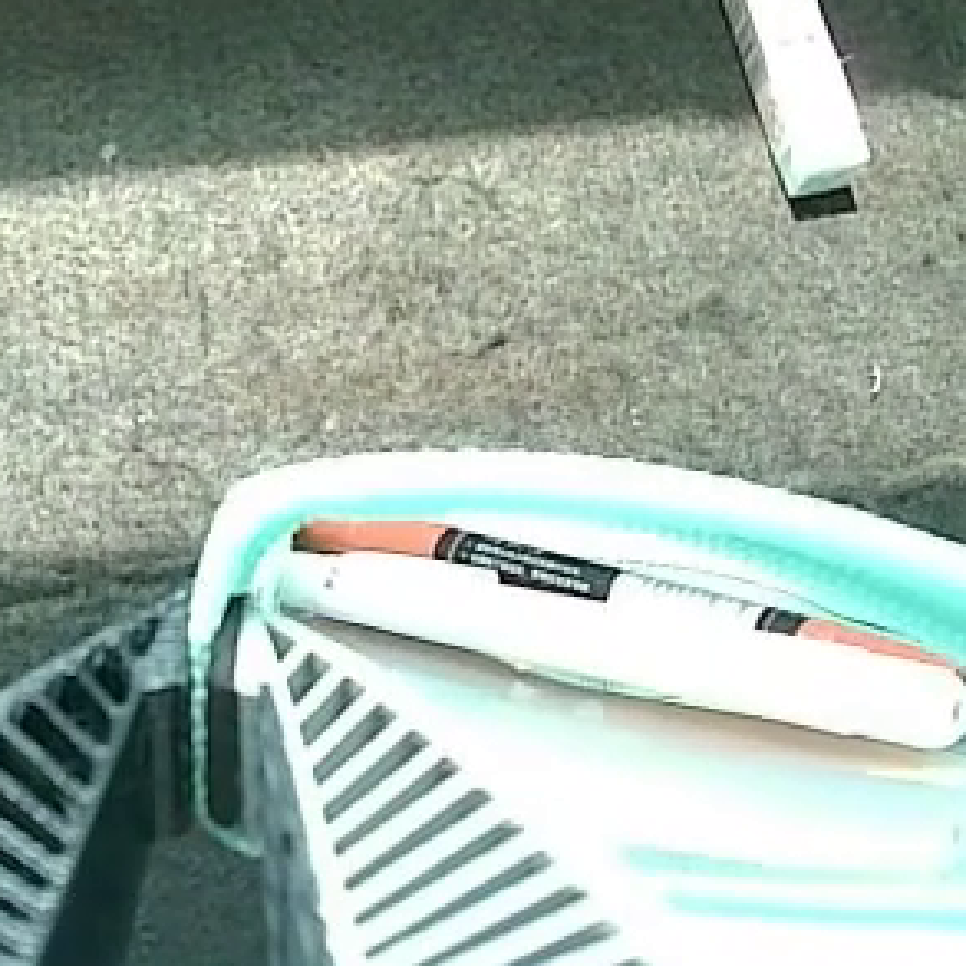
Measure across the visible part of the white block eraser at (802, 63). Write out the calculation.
Actual span ≈ 2.0 cm
Edge pixels: (748, 82), (835, 53)
Span in pixels = √((835 − 748)² + (82 − 53)²) = 92 px
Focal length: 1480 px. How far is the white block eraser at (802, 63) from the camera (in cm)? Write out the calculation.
Distance = focal length × actual span ÷ span in pixels = 1480 × 2.0 ÷ 92 = 32.2 cm
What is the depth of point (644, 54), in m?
0.323
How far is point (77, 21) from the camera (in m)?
0.327
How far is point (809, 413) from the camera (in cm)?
30.8
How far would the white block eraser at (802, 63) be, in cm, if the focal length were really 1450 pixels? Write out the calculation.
Distance = focal length × actual span ÷ span in pixels = 1450 × 2.0 ÷ 92 = 31.5 cm
